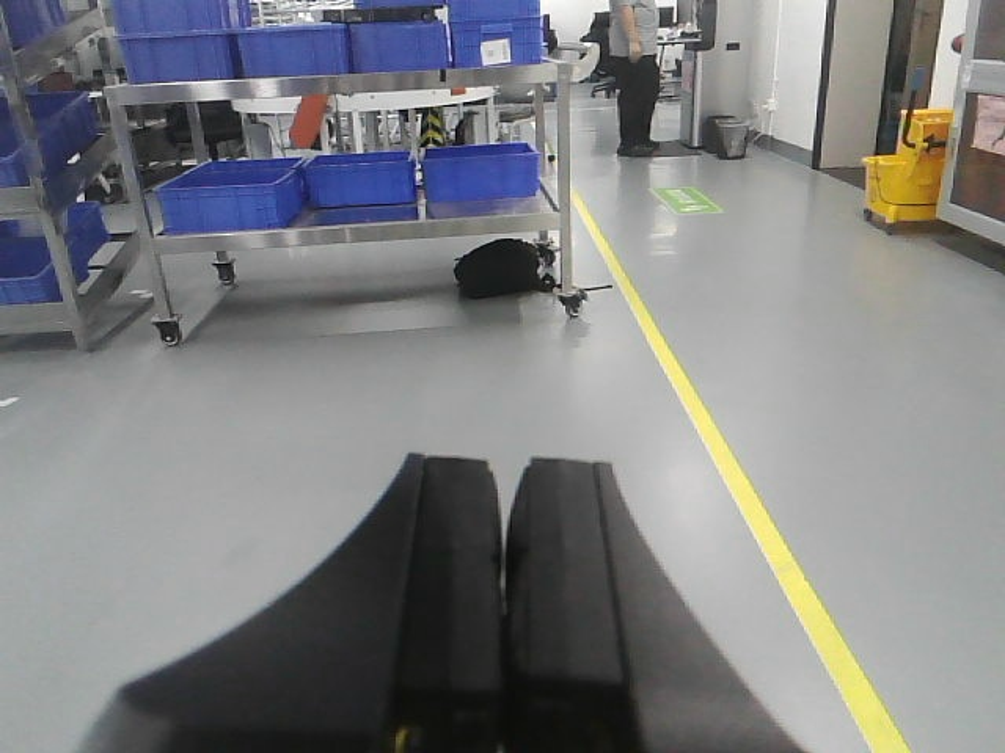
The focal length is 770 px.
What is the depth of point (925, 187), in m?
3.525
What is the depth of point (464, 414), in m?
2.110
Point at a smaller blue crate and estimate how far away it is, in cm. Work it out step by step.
Position in the image: (242, 195)
Endpoints: (161, 200), (304, 191)
Size in the image = √((304 − 161)² + (200 − 191)²) = 143 px
Real size ≈ 48.1 cm
Distance = focal length × real size / size in the image = 770 × 48.1 / 143 = 259.0 cm
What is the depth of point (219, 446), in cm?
202.0
